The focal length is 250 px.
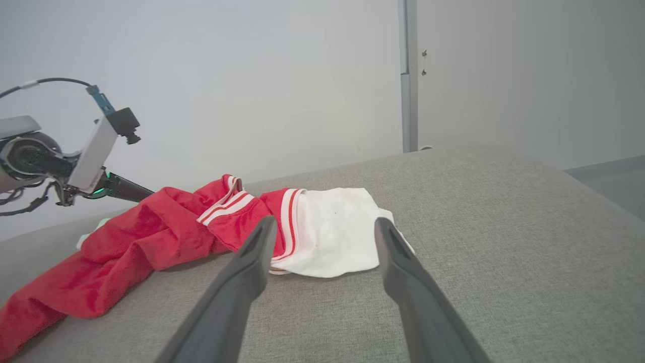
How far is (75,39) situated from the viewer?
42.9 cm

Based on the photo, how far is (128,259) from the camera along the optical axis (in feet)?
0.782

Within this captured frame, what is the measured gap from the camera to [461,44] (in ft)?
1.683

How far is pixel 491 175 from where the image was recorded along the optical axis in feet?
1.032

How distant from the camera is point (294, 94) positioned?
510 millimetres

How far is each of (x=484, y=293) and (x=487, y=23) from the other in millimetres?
559

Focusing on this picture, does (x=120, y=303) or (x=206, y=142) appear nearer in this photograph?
(x=120, y=303)

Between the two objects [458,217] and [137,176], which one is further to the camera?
[137,176]

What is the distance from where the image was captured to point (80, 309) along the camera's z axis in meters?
0.227

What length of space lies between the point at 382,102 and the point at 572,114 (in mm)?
513

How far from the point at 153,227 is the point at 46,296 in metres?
0.110

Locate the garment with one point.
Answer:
(141, 237)

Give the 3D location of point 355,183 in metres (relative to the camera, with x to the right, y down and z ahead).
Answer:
(0.048, 0.004, 0.348)

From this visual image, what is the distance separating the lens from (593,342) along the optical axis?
0.150m

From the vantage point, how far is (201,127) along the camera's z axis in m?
0.523

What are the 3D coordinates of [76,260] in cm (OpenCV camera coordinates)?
(-27.1, 8.9, 26.4)

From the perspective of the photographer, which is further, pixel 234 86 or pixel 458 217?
pixel 234 86

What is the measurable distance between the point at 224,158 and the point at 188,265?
32.7 centimetres
